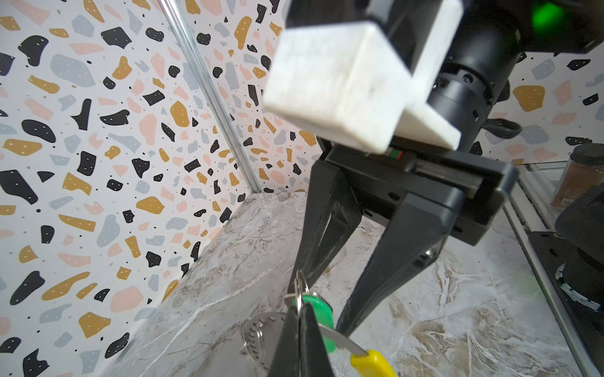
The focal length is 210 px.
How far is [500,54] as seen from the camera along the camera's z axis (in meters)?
0.125

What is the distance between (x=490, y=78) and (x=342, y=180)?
0.102m

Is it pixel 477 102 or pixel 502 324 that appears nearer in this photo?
pixel 477 102

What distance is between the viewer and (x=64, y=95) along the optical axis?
1.329 feet

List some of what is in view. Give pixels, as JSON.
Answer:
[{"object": "perforated silvery tag", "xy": [261, 332]}]

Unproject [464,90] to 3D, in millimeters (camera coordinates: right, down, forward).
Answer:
(95, -58, 120)

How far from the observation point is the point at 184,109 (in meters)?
0.618

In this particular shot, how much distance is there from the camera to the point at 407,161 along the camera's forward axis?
106 millimetres

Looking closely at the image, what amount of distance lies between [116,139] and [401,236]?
2.002 feet

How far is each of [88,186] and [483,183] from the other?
24.22 inches

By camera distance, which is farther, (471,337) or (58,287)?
(58,287)

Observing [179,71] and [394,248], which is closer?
[394,248]

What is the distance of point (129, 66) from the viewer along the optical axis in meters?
0.499

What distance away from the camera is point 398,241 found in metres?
0.098

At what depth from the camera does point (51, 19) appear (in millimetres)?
392

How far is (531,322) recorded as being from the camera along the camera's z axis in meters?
0.287

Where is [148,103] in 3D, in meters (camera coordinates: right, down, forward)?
(-0.379, -0.227, 0.533)
